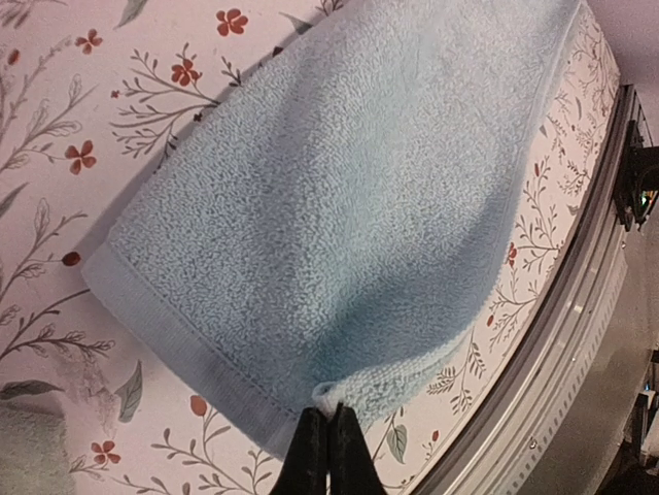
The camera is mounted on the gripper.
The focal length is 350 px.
Which one is closer up, point (575, 107) or point (337, 70)? Answer: point (337, 70)
How much distance separates the camera from point (447, 151) in mm? Answer: 178 millimetres
Distance from camera to point (584, 33) minus distance to point (402, 463): what is it in mm? Answer: 129 millimetres
in the picture how much farther away point (459, 147) is than point (57, 308)
In mm, please. Answer: 67 millimetres
